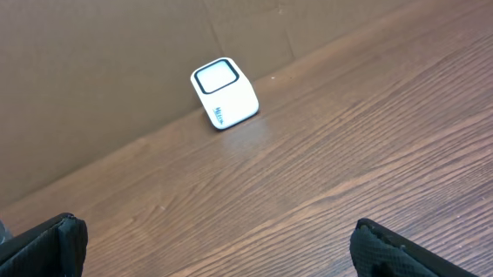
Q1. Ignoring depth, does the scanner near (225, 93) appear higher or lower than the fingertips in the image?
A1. In the image, the scanner near (225, 93) appears higher than the fingertips.

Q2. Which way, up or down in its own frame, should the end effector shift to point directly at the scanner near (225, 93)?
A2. It's down.

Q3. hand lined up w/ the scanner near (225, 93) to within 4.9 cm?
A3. nope

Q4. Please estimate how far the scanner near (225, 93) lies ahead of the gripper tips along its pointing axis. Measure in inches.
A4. Still 15.5 in.

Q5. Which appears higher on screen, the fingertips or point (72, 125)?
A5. Point (72, 125) is higher in the image.

